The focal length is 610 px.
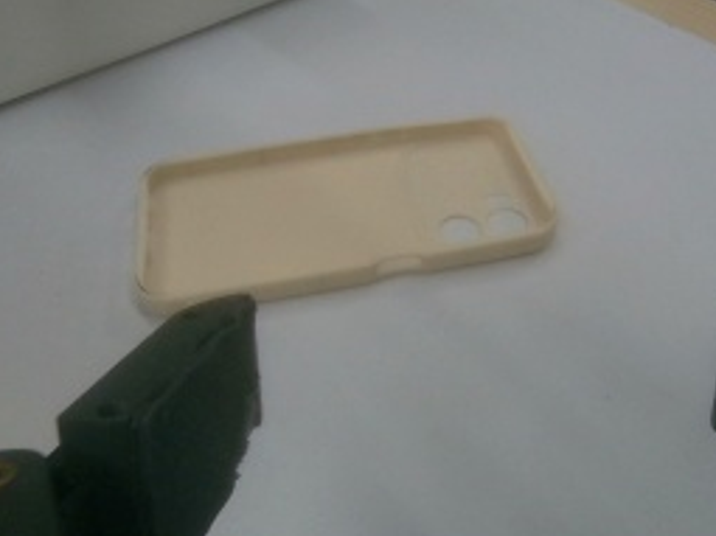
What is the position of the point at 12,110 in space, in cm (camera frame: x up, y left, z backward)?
(7.8, 17.0, -32.7)

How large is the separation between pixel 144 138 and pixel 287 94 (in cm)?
7.3

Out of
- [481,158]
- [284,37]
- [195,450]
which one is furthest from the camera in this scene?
[284,37]

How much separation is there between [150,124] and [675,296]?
25.4cm

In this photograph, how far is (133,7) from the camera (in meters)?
0.331

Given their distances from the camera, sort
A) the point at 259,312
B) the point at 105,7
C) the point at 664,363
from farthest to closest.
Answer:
the point at 105,7 → the point at 259,312 → the point at 664,363

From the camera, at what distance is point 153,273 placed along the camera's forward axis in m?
0.251

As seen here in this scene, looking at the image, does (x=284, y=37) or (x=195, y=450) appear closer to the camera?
(x=195, y=450)

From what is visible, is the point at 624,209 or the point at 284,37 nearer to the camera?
the point at 624,209

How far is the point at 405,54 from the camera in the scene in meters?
0.345

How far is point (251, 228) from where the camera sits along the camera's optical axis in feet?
0.862

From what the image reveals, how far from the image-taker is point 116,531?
0.069 m

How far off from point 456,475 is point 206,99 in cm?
23.1

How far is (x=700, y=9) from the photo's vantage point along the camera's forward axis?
1.322ft

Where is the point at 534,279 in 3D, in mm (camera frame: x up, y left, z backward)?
(-4, -70, -235)

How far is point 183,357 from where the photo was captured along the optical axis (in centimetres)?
8.0

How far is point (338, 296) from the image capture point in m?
0.238

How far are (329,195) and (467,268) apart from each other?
0.234ft

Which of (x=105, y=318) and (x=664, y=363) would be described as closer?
(x=664, y=363)

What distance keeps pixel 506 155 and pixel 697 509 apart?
16.9 centimetres

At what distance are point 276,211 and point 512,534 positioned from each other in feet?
0.527

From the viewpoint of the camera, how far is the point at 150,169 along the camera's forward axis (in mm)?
282

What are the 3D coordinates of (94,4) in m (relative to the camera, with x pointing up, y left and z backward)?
(0.130, 0.128, -0.320)
